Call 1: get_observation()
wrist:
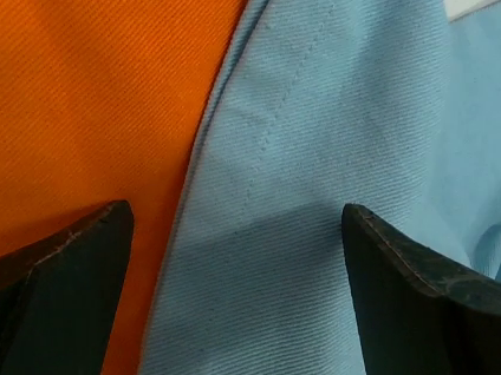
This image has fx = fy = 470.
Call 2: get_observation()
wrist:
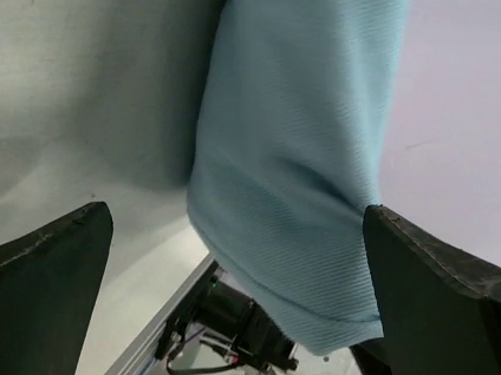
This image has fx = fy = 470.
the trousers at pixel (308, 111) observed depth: 6.5 inches
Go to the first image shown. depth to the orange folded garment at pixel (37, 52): 4.7 inches
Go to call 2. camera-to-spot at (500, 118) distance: 28.3 inches
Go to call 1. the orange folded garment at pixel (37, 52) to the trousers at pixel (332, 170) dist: 3.8 inches
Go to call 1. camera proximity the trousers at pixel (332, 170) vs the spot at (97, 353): The spot at (97, 353)
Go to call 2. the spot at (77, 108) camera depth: 6.2 inches
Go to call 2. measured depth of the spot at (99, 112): 6.8 inches
